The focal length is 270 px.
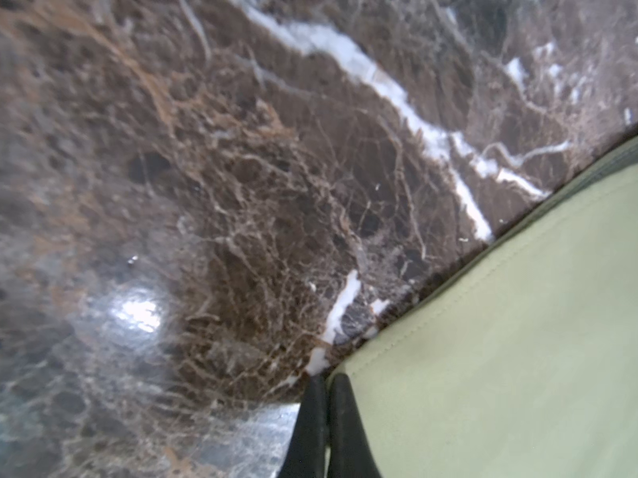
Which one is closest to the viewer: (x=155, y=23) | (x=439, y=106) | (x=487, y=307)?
(x=155, y=23)

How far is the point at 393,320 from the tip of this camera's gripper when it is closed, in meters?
0.035

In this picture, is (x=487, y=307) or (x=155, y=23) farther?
(x=487, y=307)

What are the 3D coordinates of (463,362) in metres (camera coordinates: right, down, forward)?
(0.062, 0.049, 0.113)

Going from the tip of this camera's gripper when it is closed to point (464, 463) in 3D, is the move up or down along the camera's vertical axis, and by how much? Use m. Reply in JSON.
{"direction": "down", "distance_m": 0.049}

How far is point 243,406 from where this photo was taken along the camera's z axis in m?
0.092

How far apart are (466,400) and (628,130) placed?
0.443 ft

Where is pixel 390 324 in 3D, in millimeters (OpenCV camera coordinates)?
(28, 31, 102)

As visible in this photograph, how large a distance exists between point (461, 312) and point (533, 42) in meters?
0.098

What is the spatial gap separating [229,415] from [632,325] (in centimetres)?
20.6

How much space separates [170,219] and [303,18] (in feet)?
0.209

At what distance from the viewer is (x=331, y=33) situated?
77mm

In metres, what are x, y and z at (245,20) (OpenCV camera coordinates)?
(-0.019, -0.053, 0.071)

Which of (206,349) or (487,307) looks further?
(487,307)

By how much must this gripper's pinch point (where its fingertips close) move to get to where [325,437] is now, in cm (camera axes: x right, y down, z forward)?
(0.0, -0.2, -2.4)

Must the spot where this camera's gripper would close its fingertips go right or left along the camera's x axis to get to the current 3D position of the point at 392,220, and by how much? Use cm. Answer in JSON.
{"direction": "right", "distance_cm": 2.4}

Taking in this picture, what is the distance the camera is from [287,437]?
0.099 m

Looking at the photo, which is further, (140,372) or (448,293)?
(448,293)

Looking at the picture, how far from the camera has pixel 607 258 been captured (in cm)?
12.5

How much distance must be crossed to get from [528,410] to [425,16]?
0.168 meters

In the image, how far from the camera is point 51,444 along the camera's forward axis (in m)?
0.079

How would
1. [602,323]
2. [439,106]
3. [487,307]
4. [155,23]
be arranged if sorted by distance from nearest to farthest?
[155,23]
[439,106]
[487,307]
[602,323]

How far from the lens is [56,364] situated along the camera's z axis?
0.246 feet

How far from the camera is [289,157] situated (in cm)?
8.0

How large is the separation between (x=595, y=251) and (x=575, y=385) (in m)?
0.069

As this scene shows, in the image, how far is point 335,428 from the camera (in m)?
0.070

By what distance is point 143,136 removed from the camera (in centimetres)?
7.0
